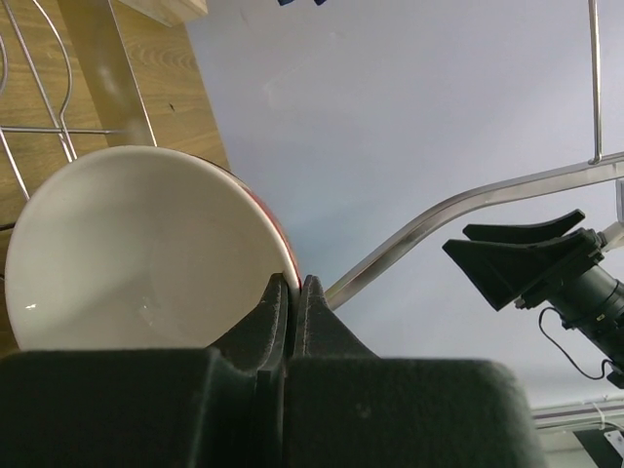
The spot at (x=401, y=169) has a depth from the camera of 60.1 cm.
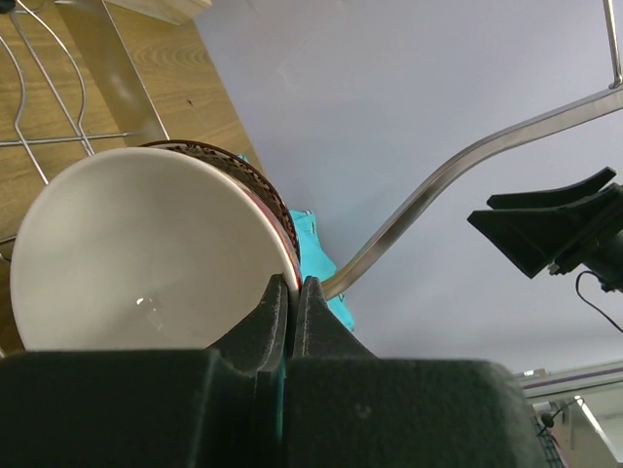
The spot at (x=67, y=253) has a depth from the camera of 14.6 cm.
